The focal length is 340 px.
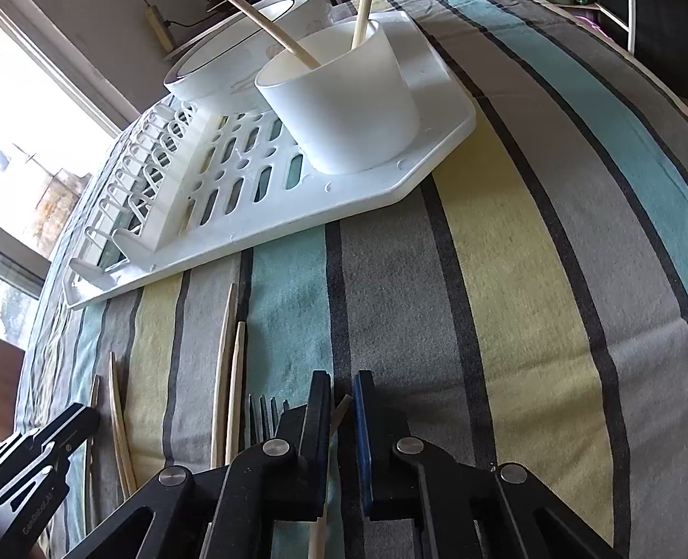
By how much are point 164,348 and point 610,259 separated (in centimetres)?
23.7

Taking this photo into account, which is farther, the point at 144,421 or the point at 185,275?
the point at 185,275

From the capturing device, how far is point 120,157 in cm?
42.0

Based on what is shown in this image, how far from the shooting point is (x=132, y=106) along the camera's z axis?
90.2 cm

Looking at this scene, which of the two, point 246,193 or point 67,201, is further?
point 67,201

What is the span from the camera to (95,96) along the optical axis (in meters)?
0.805

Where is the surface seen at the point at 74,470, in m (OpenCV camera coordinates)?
(-0.213, 0.147, 0.165)

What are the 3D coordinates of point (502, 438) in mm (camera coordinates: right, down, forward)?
(56, 55, 98)

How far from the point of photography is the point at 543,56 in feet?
0.589

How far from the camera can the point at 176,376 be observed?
16.4cm

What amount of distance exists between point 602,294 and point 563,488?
7.5 centimetres

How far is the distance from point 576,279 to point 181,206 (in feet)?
0.833

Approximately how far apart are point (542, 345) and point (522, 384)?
0.054 feet

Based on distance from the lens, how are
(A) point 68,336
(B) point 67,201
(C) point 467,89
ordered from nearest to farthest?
(C) point 467,89 → (A) point 68,336 → (B) point 67,201

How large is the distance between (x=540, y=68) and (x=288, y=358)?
0.254 m

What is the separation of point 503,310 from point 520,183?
6.7cm

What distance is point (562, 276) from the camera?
0.115m

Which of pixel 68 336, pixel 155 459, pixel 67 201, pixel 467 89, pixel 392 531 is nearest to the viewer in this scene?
pixel 392 531

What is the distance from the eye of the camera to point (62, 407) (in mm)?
202

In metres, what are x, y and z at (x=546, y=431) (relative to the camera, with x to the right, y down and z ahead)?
(0.071, 0.052, 0.092)

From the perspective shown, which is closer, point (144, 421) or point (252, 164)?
point (144, 421)

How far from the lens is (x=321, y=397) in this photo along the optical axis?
0.103 meters

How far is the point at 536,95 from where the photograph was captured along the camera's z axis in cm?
16.4
